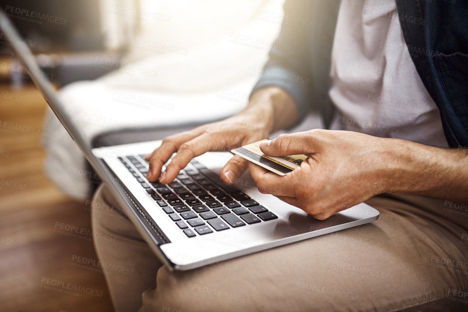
| the laptop keyboard range from camera (inches) | 18.9 |
| viewer distance to the gold credit card (inches) | 18.7 |
| point column 243, row 230 camera depth (inches) | 16.8 |
| more distant: point column 345, row 54 or point column 165, row 250 | point column 345, row 54 |
| point column 315, row 164 range from camera (inches) | 17.2 |
